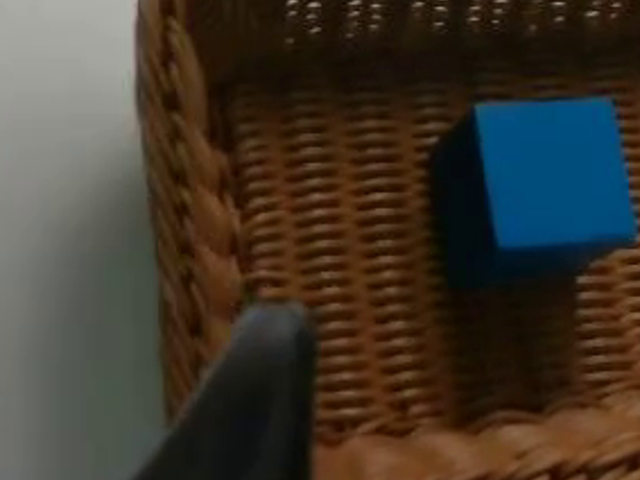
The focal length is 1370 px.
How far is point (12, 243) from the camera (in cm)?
45.9
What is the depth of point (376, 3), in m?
0.493
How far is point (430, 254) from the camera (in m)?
0.487
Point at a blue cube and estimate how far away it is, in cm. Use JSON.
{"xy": [528, 177], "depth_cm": 44.6}
